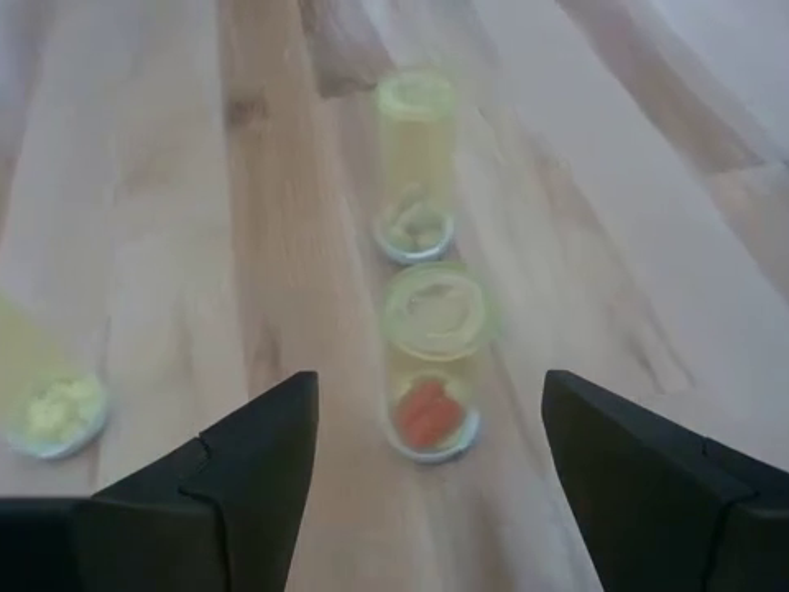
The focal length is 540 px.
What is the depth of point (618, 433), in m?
0.078
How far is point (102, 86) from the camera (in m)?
0.248
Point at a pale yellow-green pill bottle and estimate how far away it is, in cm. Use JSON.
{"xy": [415, 91], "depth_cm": 14.4}
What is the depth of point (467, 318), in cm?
10.5
